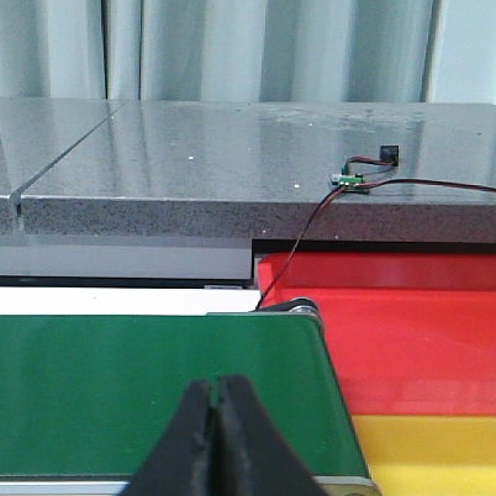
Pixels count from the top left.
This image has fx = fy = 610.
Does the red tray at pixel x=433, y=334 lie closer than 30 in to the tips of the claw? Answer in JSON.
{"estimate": true}

